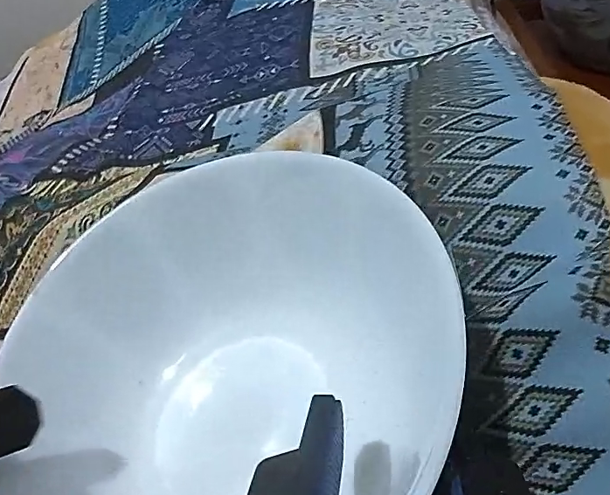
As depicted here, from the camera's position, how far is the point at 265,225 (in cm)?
16.7

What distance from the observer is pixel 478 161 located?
15.4cm

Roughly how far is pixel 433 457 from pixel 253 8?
0.464 metres

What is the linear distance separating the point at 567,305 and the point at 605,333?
0.012m

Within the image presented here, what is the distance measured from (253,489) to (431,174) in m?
0.110

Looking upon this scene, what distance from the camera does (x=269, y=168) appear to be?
164mm

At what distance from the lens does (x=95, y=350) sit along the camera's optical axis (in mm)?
171

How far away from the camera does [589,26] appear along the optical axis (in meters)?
1.040

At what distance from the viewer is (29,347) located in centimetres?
16.2

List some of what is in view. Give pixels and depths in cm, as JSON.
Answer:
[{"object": "cloth", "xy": [484, 248], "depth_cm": 13.8}]

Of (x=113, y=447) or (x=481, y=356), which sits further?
(x=113, y=447)

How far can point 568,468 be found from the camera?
9.8 cm

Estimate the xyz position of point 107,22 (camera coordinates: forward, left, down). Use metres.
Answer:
(0.652, 0.273, -0.303)

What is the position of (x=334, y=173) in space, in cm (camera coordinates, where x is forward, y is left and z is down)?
(14.9, -0.8, -2.1)

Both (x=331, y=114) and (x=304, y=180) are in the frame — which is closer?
(x=304, y=180)

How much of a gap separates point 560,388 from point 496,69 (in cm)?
15.9

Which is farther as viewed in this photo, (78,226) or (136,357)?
(78,226)

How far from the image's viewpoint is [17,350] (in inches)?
6.28
